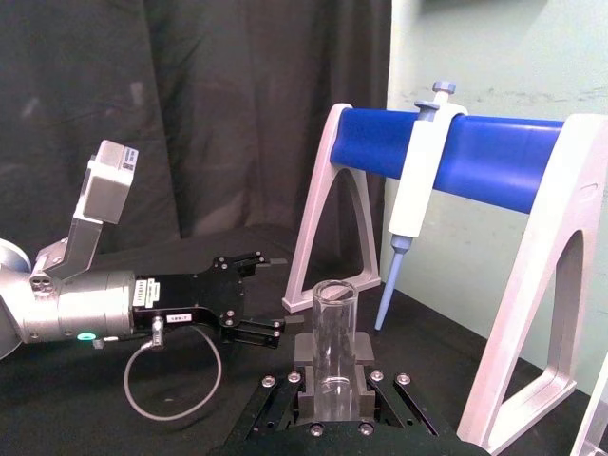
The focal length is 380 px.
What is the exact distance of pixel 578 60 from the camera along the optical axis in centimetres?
56.0

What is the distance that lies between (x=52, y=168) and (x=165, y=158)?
178 mm

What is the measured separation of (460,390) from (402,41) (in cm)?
71.4

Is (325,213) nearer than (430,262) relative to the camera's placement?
No

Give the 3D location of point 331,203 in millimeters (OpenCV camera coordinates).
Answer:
(70, -64, 957)

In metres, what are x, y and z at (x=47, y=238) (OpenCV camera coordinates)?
(-0.435, 0.017, 0.629)

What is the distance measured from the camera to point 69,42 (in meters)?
0.552

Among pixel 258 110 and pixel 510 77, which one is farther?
pixel 258 110

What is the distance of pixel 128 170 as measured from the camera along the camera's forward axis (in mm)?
240

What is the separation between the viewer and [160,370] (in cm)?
40.9

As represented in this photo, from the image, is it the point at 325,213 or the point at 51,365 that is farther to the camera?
the point at 325,213

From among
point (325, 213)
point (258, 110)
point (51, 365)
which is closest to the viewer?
point (51, 365)

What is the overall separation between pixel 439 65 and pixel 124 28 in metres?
0.579

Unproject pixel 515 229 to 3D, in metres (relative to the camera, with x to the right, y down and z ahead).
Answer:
(0.391, 0.001, 0.686)

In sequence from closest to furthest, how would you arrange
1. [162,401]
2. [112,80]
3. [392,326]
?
[162,401] < [392,326] < [112,80]

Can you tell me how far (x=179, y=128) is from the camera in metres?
0.686

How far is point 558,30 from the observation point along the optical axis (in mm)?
572

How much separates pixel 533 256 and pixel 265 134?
1.994 feet

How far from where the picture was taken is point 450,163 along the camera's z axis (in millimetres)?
329

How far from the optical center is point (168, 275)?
34.5cm

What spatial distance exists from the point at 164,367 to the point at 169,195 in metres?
0.381

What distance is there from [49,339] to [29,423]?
12.3 cm

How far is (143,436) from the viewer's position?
337 mm
